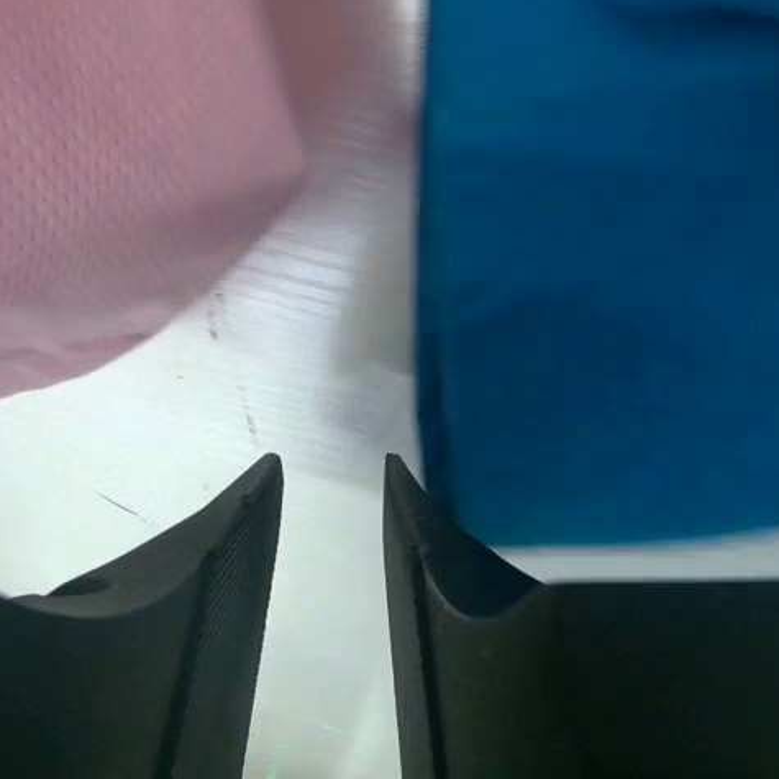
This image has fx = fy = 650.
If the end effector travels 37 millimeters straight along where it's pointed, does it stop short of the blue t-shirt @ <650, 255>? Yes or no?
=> No
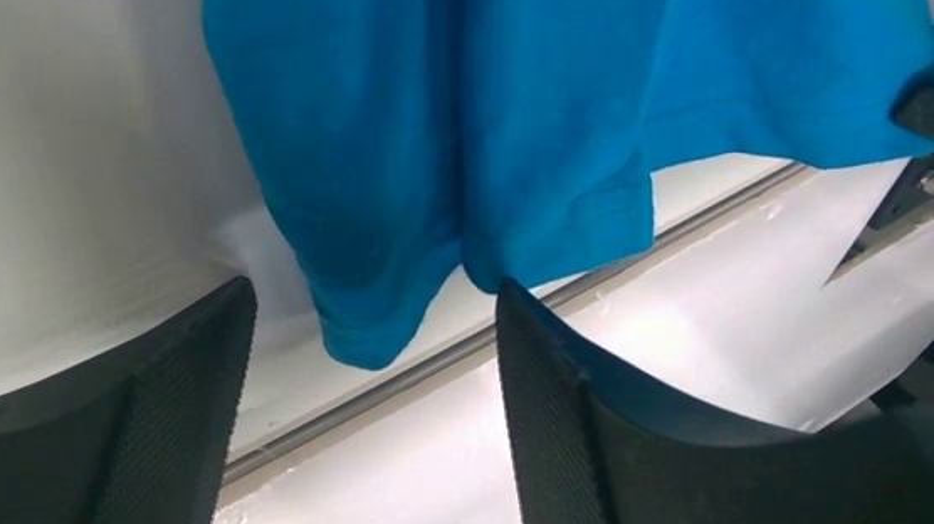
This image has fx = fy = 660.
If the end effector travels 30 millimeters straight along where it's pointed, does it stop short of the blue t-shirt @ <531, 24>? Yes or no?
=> No
